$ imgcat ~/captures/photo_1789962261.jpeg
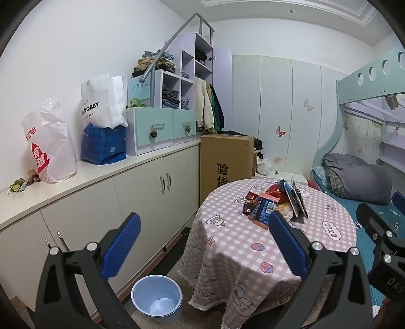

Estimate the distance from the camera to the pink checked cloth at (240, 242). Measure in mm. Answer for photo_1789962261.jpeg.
338
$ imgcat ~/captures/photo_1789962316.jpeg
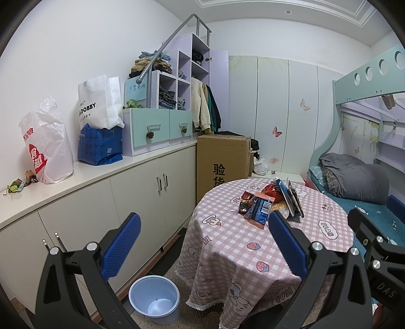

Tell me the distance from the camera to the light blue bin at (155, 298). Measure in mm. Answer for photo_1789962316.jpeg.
652
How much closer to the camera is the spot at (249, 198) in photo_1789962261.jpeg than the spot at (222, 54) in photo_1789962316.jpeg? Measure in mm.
1048
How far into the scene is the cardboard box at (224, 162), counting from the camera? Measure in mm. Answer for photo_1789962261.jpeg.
1330
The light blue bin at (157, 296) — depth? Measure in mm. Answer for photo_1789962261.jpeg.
658
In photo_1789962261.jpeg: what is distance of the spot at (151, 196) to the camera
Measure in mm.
903
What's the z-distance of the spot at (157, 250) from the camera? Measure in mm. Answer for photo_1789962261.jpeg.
1011
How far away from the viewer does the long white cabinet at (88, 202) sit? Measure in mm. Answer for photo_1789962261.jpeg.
507
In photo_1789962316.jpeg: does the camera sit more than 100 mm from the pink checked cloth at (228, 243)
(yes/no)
yes
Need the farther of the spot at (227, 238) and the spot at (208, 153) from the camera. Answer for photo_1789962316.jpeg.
spot at (208, 153)
